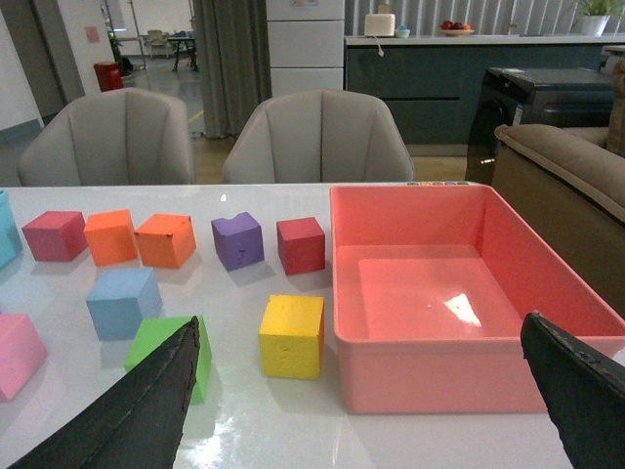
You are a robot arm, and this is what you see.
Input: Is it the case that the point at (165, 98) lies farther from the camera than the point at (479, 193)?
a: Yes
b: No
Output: a
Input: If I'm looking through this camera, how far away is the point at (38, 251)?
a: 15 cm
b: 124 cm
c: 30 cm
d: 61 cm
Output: d
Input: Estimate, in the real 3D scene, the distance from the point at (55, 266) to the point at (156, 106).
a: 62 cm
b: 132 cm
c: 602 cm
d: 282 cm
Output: a
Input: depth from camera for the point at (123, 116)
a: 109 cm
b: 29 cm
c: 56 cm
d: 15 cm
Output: a
